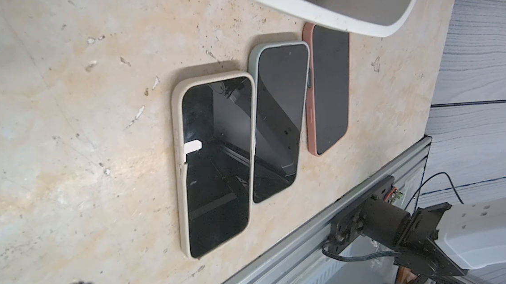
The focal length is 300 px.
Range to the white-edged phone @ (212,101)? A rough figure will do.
Around 23 cm.
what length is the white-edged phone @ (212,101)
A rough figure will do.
Around 15 cm.
